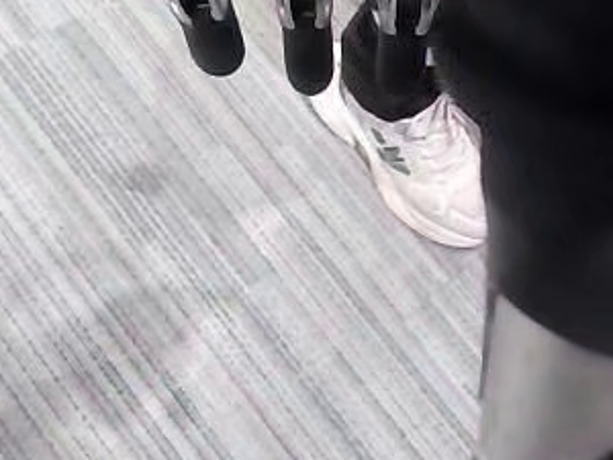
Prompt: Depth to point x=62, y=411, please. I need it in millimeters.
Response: 574 mm or so.

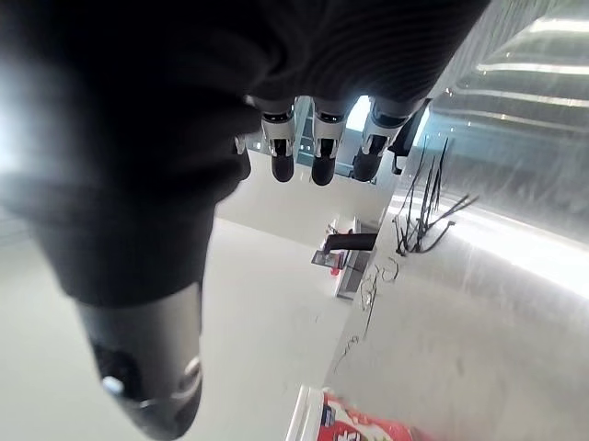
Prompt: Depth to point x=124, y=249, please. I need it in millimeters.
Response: 56 mm or so.

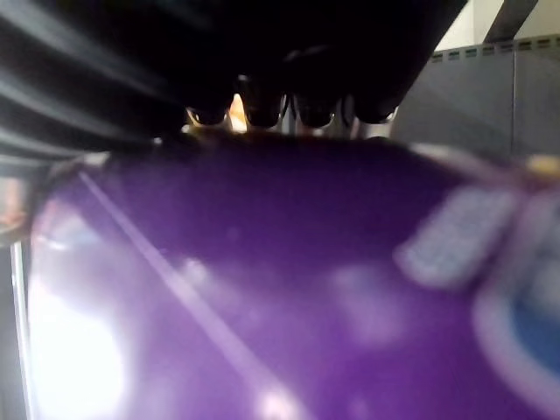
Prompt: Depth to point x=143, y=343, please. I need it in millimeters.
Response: 69 mm or so.

